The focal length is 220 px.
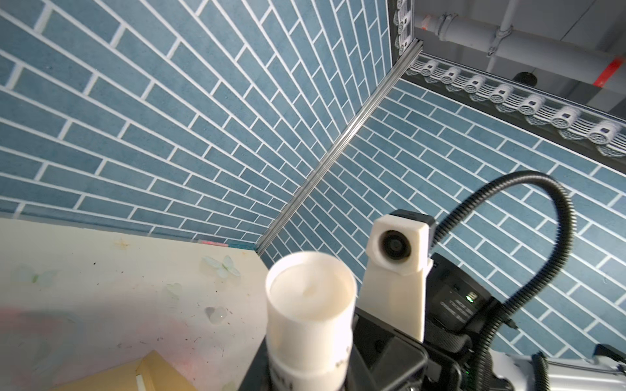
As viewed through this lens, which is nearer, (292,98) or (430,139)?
(292,98)

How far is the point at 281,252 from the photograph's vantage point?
0.879 meters

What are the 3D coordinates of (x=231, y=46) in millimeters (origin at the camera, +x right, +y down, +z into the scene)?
(-144, -309, 432)

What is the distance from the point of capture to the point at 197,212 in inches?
24.49

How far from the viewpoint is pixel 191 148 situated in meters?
0.502

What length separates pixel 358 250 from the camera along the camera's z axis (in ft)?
2.450

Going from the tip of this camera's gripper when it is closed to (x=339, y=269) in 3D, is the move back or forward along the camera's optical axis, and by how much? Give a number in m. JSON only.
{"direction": "back", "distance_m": 0.034}

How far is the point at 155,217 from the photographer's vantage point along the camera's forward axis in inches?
21.70

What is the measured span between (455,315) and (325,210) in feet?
2.116

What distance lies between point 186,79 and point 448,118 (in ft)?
2.448

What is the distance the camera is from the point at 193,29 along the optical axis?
38.2 cm

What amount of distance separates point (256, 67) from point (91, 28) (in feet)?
0.878

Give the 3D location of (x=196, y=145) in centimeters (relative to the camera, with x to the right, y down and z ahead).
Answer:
(-25.0, -14.6, 50.5)

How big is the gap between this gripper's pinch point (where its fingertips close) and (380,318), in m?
0.095

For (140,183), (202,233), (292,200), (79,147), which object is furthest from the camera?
(292,200)

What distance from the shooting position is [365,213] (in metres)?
0.761

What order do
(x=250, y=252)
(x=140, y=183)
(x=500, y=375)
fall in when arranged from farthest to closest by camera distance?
1. (x=250, y=252)
2. (x=140, y=183)
3. (x=500, y=375)

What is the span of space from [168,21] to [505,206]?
852mm

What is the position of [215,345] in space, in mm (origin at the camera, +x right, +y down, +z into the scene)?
(-174, 238, 427)

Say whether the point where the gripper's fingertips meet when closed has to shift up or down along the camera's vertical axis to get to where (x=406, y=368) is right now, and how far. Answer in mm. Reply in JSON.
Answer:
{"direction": "down", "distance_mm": 29}

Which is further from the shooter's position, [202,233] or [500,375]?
[202,233]

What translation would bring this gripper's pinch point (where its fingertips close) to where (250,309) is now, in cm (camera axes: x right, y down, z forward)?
(-14.2, 18.4, 48.8)

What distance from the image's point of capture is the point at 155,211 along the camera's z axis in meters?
0.541

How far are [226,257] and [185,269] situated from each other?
0.543ft

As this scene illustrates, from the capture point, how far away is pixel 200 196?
0.597 metres

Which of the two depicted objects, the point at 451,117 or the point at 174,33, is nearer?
the point at 174,33

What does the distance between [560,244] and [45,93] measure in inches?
23.80
